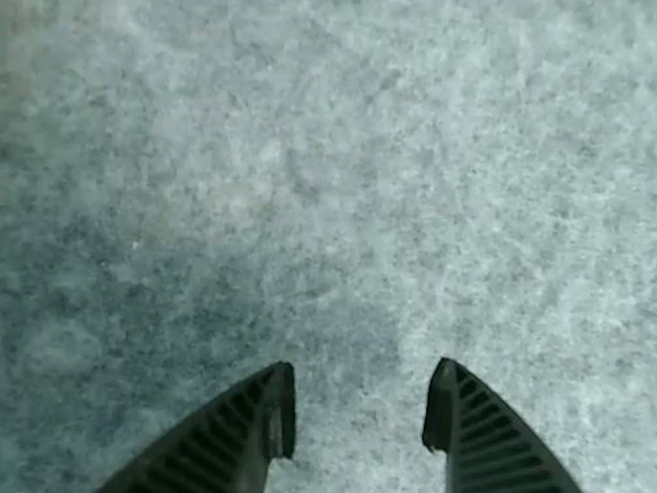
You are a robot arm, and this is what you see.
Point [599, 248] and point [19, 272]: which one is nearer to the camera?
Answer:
Point [19, 272]
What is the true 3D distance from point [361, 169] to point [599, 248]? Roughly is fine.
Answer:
0.06 m
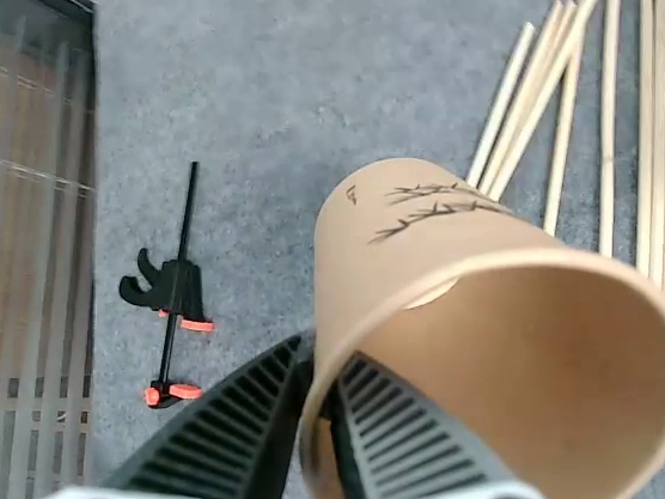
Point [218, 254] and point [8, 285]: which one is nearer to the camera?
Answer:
Point [218, 254]
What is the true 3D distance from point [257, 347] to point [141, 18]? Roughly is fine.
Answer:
0.33 m
